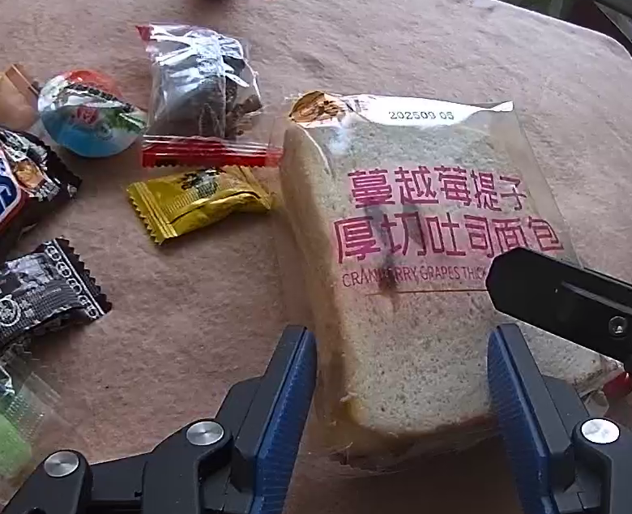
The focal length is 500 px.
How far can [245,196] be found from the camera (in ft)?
0.54

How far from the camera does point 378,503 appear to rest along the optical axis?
0.12 metres

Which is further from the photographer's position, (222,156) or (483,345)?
(222,156)

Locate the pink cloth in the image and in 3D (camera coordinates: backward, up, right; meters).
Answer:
(453, 44), at (-0.293, 0.137, 0.086)

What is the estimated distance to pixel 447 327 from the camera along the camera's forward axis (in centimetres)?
11.8

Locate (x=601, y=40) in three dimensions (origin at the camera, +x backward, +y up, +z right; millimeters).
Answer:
(-413, 219, 286)

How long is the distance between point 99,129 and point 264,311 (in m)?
0.08

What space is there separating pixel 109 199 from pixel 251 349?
69mm

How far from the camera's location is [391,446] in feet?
0.34

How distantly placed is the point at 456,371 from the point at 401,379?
14 mm

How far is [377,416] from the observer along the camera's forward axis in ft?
0.34

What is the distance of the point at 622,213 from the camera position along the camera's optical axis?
0.24 metres

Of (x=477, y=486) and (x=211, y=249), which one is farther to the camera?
(x=211, y=249)

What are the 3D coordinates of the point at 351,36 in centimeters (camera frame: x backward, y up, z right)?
(-25.7, 12.1, 1.7)

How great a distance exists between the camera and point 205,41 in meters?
0.18

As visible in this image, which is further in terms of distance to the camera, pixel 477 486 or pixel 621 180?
pixel 621 180

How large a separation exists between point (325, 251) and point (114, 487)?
0.07 meters

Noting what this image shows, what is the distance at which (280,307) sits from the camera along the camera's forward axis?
15.1cm

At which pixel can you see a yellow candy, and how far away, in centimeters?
(201, 198), 15.8 centimeters
